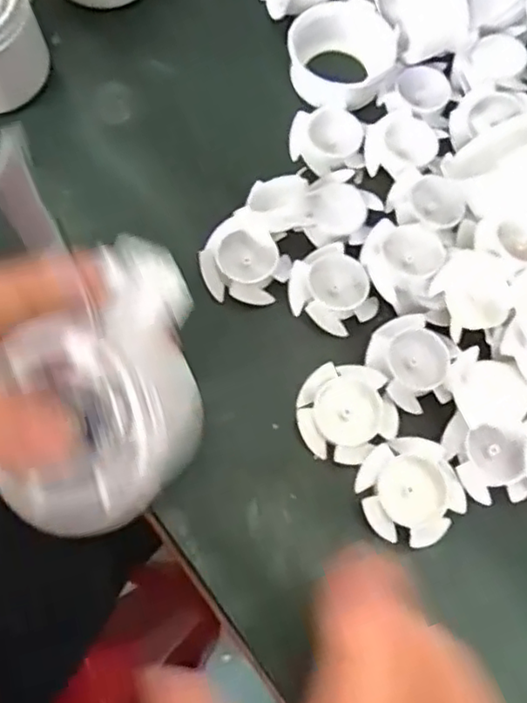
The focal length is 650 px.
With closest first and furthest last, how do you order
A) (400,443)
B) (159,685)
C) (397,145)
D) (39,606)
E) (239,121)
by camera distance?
(159,685) < (400,443) < (397,145) < (239,121) < (39,606)

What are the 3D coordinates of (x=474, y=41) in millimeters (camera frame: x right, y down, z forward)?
(109, -160, 326)

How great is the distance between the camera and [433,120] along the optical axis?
32.2 cm

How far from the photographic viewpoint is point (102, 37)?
1.112 ft

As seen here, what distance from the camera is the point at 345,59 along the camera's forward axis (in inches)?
13.67

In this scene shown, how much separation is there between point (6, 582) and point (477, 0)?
0.46 m

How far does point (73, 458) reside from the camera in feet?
0.65

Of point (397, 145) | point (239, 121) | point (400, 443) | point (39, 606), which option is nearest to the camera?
point (400, 443)

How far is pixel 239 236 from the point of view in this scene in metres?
0.30

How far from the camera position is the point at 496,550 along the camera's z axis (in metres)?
0.28

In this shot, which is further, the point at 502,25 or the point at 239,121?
the point at 239,121

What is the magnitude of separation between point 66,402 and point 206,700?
92mm

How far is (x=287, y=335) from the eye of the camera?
30.0 centimetres

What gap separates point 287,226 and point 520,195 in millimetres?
100

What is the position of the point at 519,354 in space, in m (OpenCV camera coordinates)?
(0.108, 0.001, 0.279)

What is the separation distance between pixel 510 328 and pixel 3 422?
0.676ft

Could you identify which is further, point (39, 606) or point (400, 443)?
point (39, 606)

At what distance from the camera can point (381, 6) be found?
0.32 m

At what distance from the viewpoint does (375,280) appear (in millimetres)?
287

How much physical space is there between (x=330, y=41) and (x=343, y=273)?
14.0 cm

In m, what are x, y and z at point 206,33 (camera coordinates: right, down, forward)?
(-0.032, -0.177, 0.349)

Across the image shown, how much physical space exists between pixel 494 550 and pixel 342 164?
0.599 feet
